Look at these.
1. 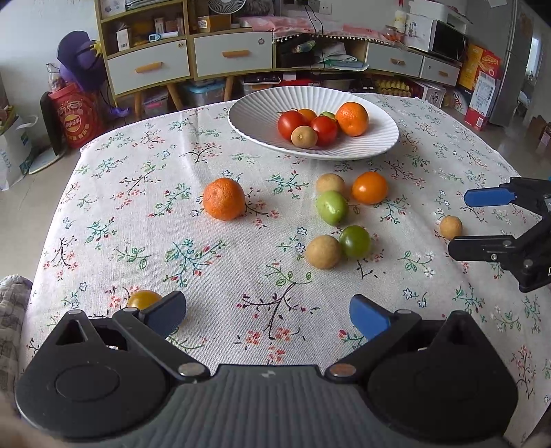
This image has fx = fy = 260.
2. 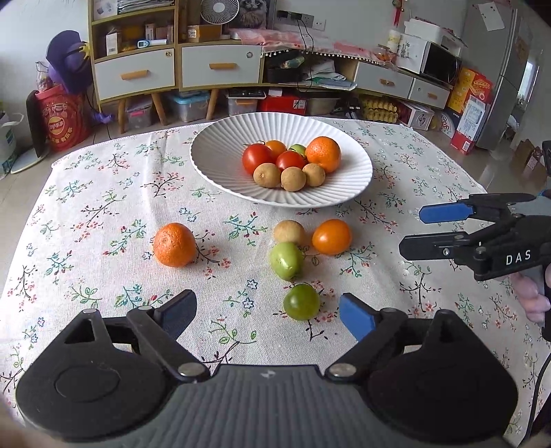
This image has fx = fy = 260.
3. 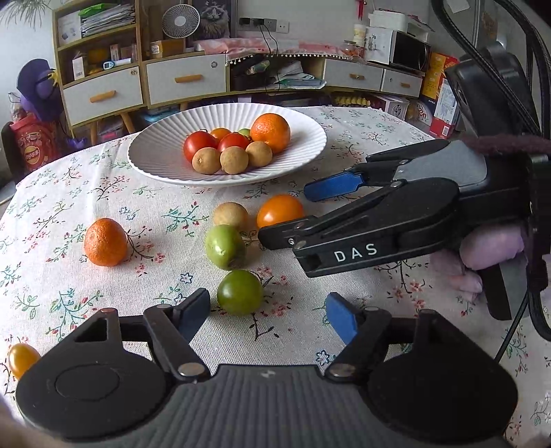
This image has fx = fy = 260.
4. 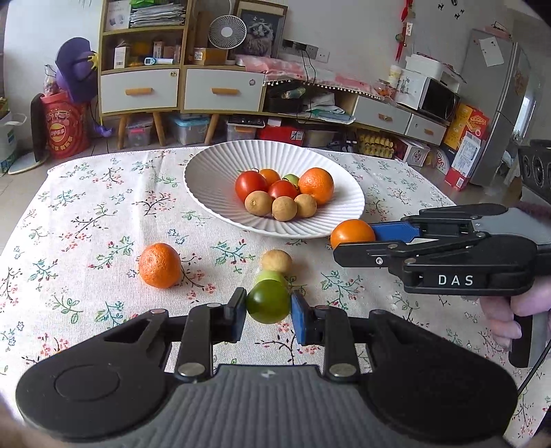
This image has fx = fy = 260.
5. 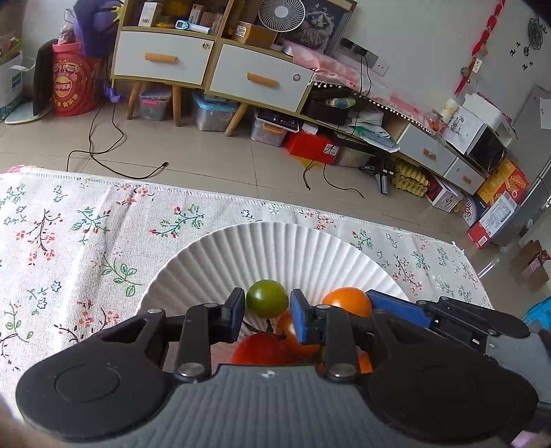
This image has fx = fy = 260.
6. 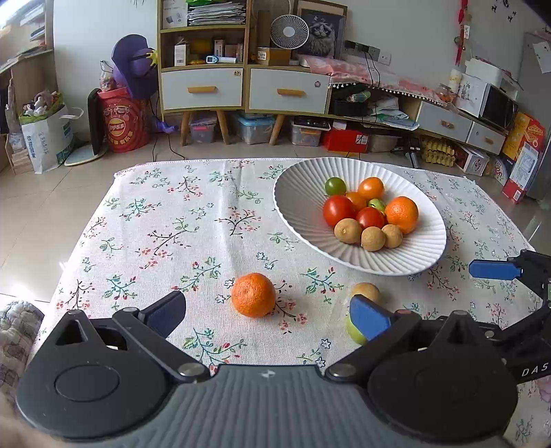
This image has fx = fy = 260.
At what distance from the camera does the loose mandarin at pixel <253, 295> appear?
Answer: 19.5 cm.
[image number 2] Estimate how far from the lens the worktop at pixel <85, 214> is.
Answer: 23.9 cm.
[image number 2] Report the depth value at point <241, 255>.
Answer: 22.6 cm.
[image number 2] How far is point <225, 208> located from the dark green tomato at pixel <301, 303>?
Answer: 13.1 cm.
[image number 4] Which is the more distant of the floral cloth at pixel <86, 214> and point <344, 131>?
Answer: Point <344, 131>.
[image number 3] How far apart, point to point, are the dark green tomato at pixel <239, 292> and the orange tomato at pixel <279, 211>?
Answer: 7.2 cm.
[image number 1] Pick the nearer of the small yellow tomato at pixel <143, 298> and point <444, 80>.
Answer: The small yellow tomato at pixel <143, 298>.
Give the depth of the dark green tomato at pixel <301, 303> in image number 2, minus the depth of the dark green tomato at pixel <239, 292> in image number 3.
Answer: 3.6 cm.
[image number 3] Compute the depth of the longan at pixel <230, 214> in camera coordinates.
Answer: 18.9 cm.
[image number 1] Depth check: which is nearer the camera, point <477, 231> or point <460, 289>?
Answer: Point <460, 289>.
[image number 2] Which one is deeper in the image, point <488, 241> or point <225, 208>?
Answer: Point <225, 208>.
